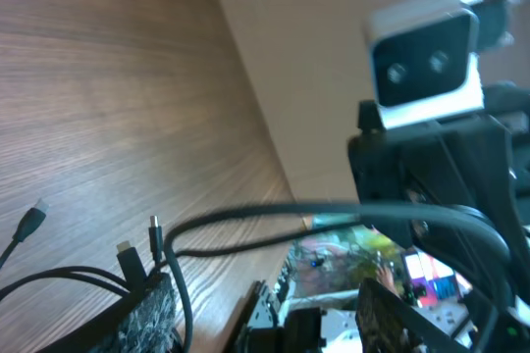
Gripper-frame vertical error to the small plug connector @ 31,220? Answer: 3.8 inches down
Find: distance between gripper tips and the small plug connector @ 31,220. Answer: 12.1 inches
